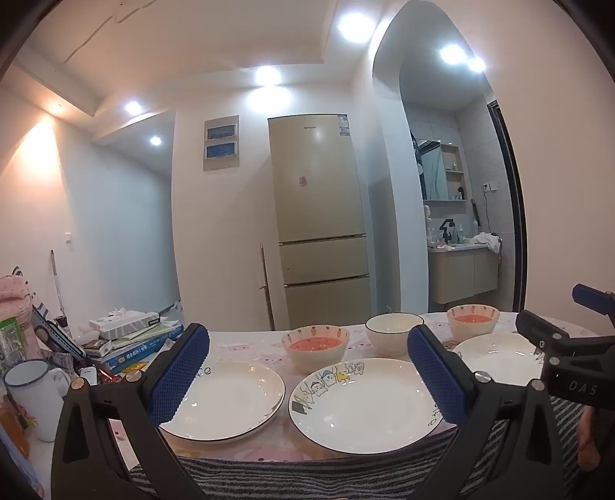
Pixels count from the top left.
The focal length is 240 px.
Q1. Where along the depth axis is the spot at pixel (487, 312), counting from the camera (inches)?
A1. The depth is 15.3 in.

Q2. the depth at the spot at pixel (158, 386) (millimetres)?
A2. Depth: 62 mm.

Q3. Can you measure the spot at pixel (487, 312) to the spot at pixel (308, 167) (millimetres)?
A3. It's about 1220 mm.

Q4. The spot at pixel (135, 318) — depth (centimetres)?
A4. Around 49.4 cm.

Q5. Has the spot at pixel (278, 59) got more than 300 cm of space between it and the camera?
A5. no

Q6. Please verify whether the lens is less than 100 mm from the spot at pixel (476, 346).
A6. no

